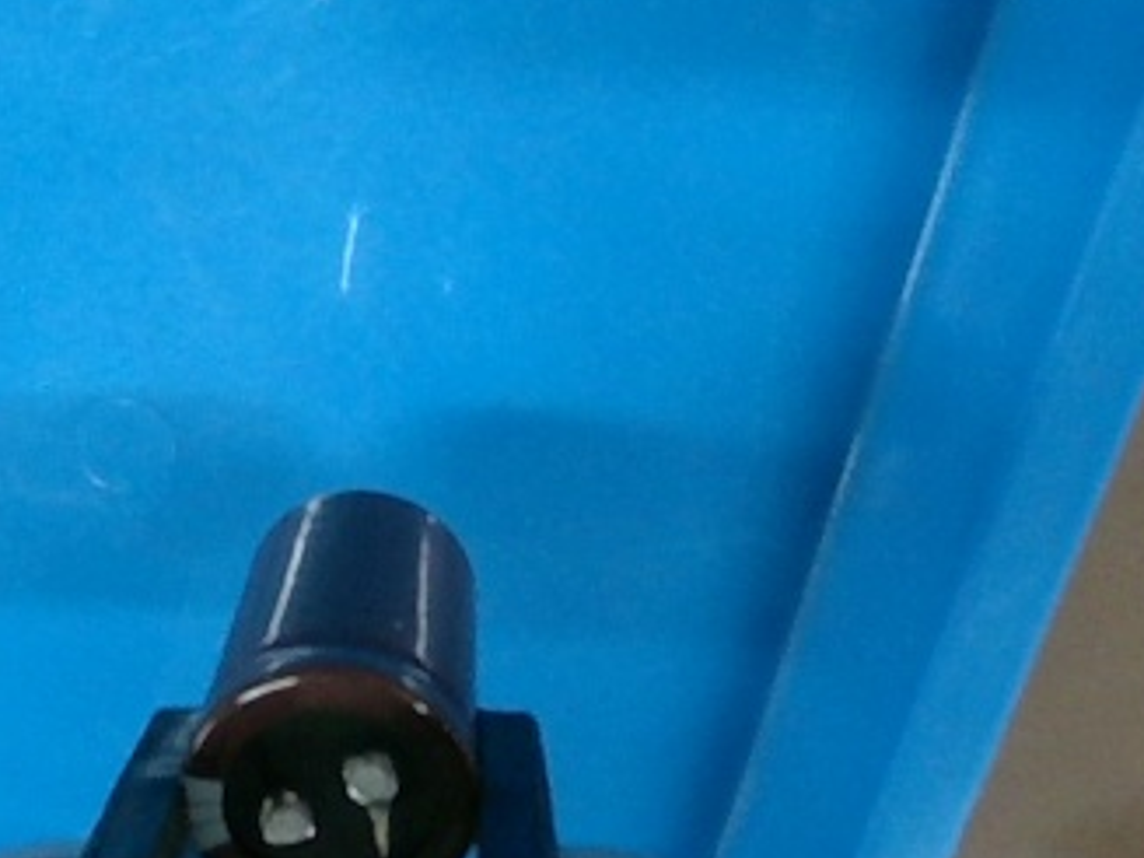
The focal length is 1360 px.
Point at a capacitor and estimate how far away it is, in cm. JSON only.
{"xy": [330, 751], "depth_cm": 13.2}
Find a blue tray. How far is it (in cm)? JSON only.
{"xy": [36, 29], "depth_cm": 19.4}
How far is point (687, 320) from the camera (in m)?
0.208
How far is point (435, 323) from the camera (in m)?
0.209
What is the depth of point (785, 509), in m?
0.220
